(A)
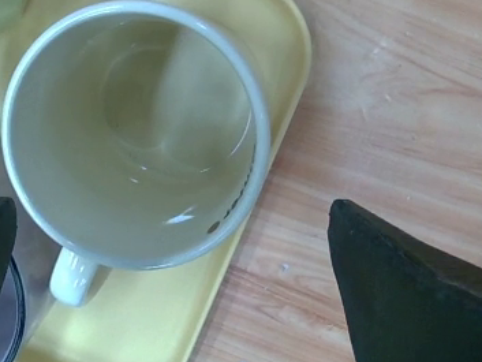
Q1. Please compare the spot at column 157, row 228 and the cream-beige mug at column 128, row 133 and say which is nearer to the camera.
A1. The spot at column 157, row 228

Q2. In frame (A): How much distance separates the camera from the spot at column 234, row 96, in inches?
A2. 9.5 inches

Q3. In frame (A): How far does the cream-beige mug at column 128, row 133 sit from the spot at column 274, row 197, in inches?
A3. 3.0 inches

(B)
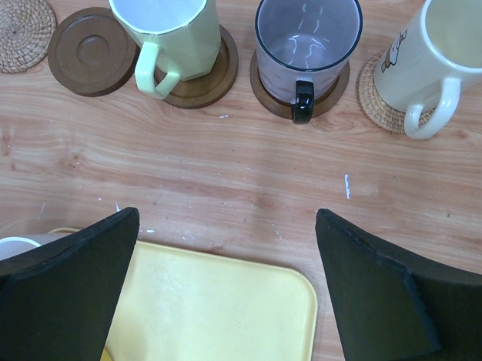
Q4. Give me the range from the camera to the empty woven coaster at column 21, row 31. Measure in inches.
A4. 14.4 inches

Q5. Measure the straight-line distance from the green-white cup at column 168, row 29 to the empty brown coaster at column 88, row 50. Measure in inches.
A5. 7.2 inches

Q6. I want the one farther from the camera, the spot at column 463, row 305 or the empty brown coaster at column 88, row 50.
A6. The empty brown coaster at column 88, row 50

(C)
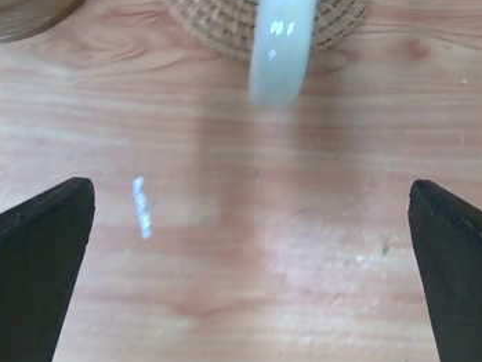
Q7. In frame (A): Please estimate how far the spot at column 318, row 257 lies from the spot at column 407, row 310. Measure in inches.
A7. 6.3 inches

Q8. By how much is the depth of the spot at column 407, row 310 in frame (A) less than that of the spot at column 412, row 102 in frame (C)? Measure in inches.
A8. 4.8 inches

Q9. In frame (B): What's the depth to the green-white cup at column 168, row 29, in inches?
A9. 9.0 inches

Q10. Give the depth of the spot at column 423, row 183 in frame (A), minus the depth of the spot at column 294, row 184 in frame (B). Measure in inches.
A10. -2.9 inches

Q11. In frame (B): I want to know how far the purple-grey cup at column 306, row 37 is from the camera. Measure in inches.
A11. 12.5 inches

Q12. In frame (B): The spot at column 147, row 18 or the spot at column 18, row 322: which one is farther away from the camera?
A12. The spot at column 147, row 18

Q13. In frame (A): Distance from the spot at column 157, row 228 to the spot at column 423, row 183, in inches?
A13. 5.2 inches

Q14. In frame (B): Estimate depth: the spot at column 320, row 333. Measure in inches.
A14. 12.1 inches

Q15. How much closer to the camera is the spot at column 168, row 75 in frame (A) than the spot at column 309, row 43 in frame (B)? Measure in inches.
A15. 3.2 inches

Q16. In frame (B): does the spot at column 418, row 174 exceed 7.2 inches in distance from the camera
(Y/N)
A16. Y

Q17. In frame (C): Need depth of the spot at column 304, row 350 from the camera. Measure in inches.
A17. 9.7 inches

